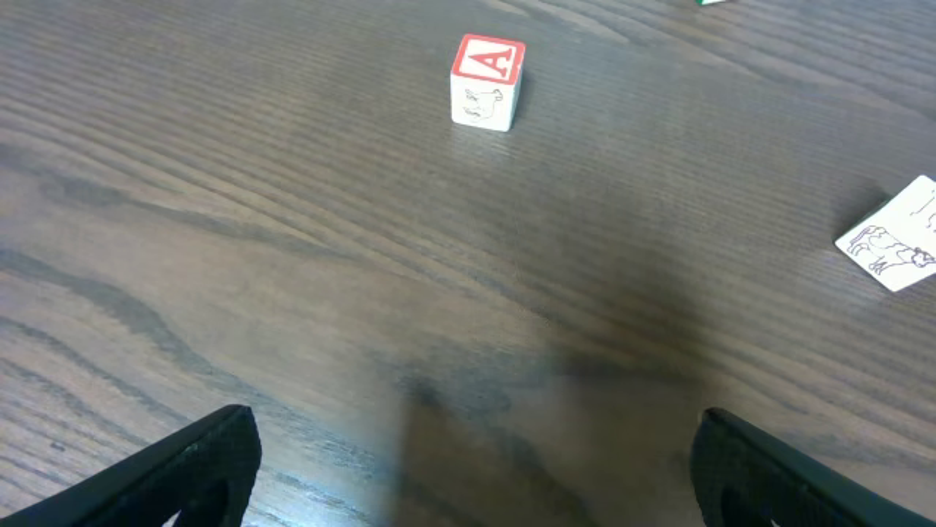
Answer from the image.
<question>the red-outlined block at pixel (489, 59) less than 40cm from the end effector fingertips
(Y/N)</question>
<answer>Y</answer>
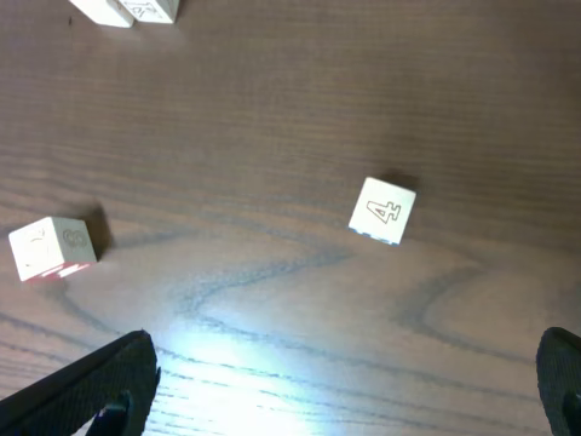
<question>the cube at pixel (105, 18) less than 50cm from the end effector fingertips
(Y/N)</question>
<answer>Y</answer>
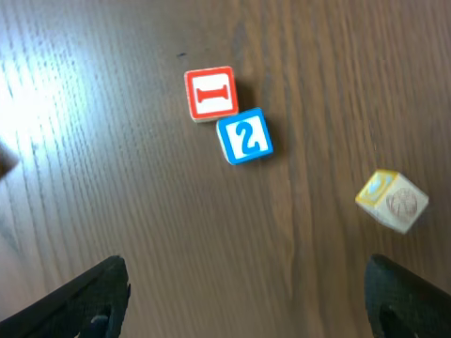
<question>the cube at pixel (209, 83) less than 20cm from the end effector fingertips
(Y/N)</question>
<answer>Y</answer>
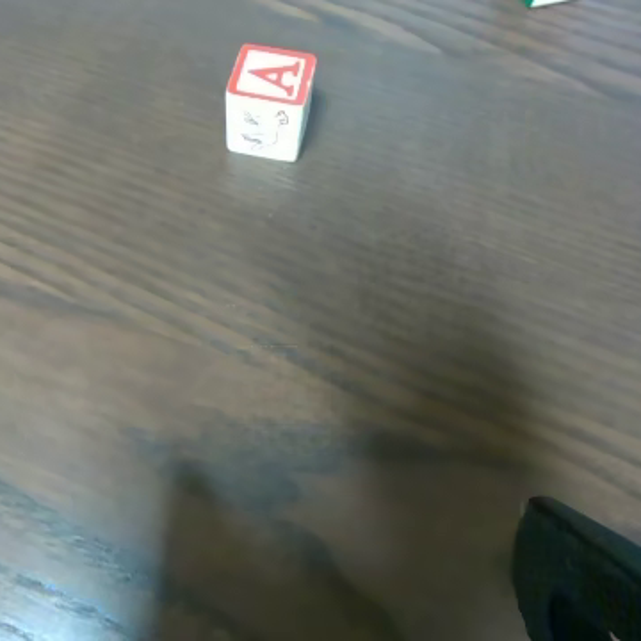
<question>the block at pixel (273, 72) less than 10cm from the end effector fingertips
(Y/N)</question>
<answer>N</answer>
